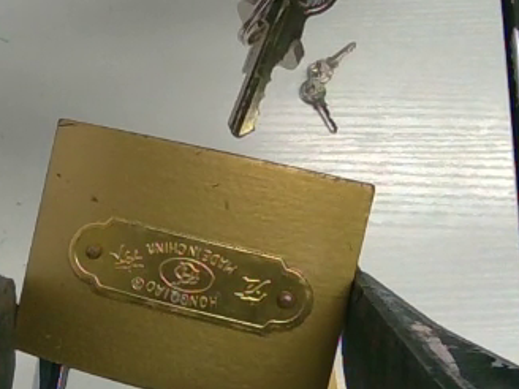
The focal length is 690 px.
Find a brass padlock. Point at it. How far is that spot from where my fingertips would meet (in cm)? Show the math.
Where the fingertips would meet: at (180, 287), depth ≈ 14.9 cm
Brass padlock: at (195, 250), depth ≈ 13.4 cm
Ahead = object depth - fingertip depth = 13.4 - 14.9 = -1.5 cm
Right of the fingertips ≈ 0.3 cm
Down from the fingertips ≈ -0.9 cm
Straight-line distance = sqrt(ahead^2 + right^2 + down^2) = sqrt((-1.5)^2 + 0.3^2 + (-0.9)^2) = 1.8 cm
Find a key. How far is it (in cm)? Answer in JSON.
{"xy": [274, 41], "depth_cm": 13.8}
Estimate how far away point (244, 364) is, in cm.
13.5
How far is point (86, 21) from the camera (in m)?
0.419
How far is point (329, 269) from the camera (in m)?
0.134
